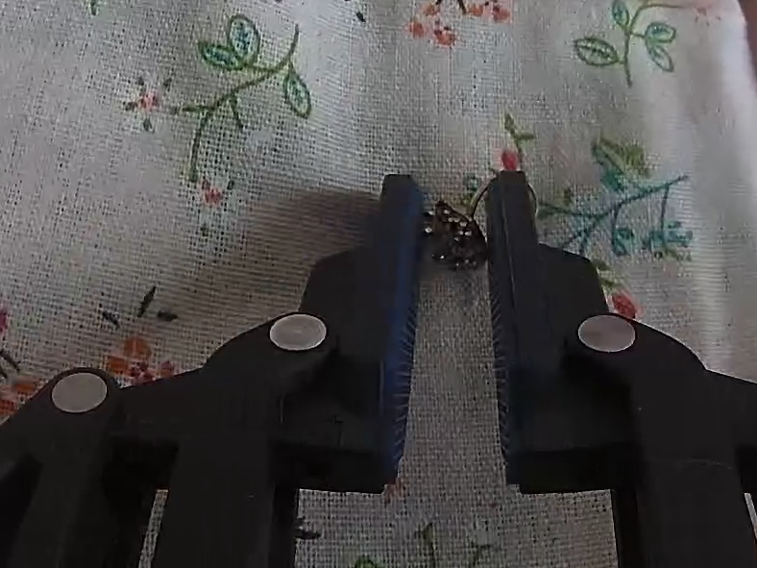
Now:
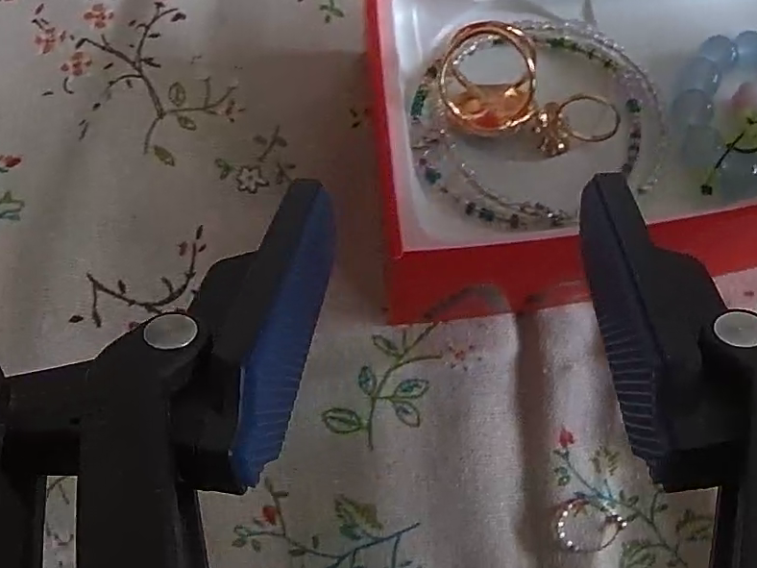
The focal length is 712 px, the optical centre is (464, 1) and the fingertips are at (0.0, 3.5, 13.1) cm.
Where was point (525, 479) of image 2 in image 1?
out of view
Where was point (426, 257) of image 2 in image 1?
out of view
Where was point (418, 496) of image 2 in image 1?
[683, 143]
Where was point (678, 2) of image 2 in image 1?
out of view
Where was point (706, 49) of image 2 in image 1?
out of view
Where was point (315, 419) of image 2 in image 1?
[564, 51]
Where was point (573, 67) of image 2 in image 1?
out of view
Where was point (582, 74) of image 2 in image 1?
out of view
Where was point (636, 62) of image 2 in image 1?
out of view
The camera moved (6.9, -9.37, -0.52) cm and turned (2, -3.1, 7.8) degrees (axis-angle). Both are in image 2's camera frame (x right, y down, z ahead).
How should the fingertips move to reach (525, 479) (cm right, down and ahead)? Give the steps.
Match in image 1: out of view, so can't triangulate
Estimated depth ~ 15.1 cm
Right of the camera ~ 1.6 cm
Down from the camera ~ 12.2 cm
From the fingertips = (right, down, depth) - fingertips = (1.6, 12.2, 15.1) - (0.0, 3.5, 13.1) = (1.6, 8.7, 2.0) cm
If I closed now, would that point be between the fingertips? no
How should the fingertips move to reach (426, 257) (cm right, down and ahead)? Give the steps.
Match in image 1: out of view, so can't triangulate
Estimated depth ~ 13.4 cm
Right of the camera ~ -0.8 cm
Down from the camera ~ 5.0 cm
From the fingertips = (right, down, depth) - fingertips = (-0.8, 5.0, 13.4) - (0.0, 3.5, 13.1) = (-0.8, 1.5, 0.3) cm
If I closed now, would that point be between the fingertips? maybe
